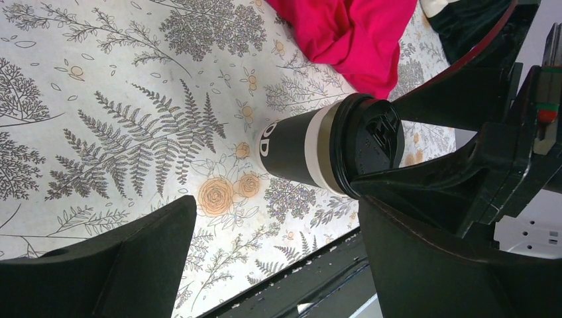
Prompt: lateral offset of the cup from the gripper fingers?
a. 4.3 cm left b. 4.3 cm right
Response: b

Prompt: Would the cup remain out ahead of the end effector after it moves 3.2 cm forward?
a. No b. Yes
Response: b

